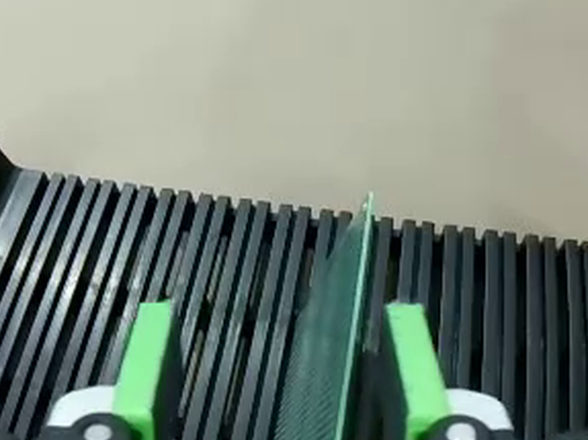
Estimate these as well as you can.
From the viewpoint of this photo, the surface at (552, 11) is 37 centimetres away.
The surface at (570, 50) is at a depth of 35 centimetres.
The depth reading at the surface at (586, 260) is 26 centimetres.
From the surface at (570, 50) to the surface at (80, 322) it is 27 centimetres.
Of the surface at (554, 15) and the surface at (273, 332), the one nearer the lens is the surface at (273, 332).
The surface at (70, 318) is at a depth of 25 centimetres.
